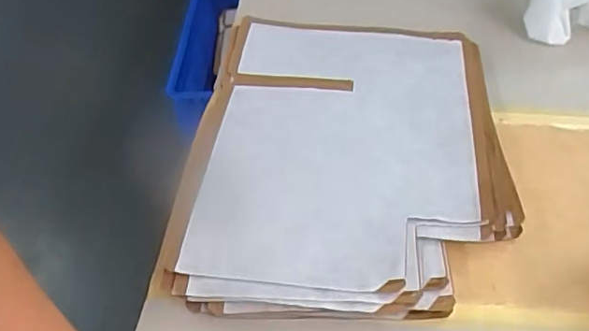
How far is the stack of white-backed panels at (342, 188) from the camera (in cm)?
39.6
